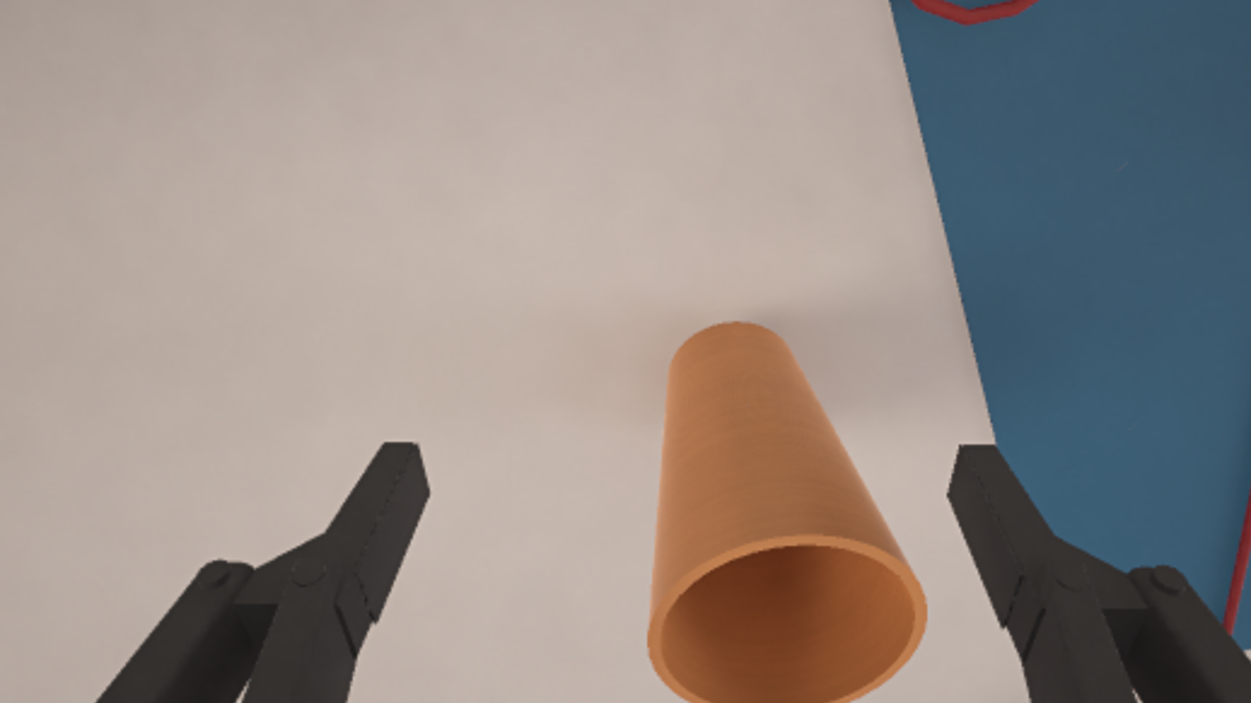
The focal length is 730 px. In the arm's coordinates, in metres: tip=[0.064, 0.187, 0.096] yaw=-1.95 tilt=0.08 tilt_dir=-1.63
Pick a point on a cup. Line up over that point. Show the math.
Cup: pixel (759, 496)
Spot straight below the gripper: (663, 243)
Offset right in the picture ≈ 0.018 m
Offset up in the picture ≈ -0.023 m
Picture right, in the arm's axes = (cos(yaw), sin(yaw)) = (cos(-1.95), sin(-1.95)) = (-0.370, -0.929)
Picture up, in the arm's axes = (-sin(yaw), cos(yaw)) = (0.929, -0.370)
Move = offset right × picture right + offset up × picture up = 0.018 × (-0.370, -0.929) + (-0.023) × (0.929, -0.370) = (-0.028, -0.008) m
New position = tip + move = (0.064, 0.187) + (-0.028, -0.008) = (0.036, 0.179) m
Length of the move = √((-0.028)² + (-0.008)²) = 0.029 m
Lined up before the move (within 0.02 m)? 0.029 ≥ 0.02, so no
